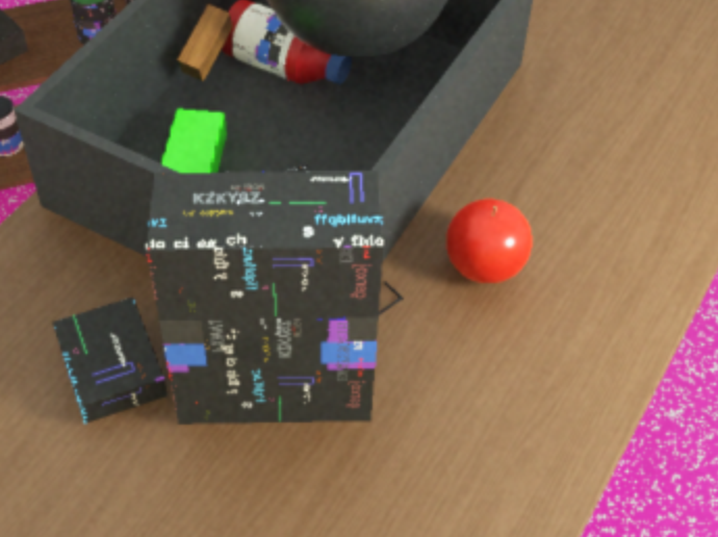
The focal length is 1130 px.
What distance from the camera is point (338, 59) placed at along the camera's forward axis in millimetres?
1085

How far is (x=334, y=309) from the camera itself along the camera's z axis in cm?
77.0

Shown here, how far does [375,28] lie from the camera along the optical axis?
38.59 inches

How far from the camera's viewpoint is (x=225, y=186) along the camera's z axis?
0.75 meters

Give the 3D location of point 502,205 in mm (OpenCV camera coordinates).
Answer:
(120, -53, 950)

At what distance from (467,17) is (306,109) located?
0.620 ft

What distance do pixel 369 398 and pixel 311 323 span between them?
0.11 m

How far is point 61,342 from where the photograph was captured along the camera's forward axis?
0.89 meters

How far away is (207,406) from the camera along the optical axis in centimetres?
86.2

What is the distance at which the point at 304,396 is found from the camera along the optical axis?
85.6 cm

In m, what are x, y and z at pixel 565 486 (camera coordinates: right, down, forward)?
(0.156, 0.164, 0.859)

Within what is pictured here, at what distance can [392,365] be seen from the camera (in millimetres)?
922

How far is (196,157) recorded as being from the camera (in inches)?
39.98

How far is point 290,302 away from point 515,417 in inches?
9.24

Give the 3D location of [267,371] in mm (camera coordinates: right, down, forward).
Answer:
(-67, 76, 827)

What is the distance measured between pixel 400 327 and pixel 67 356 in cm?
27.3
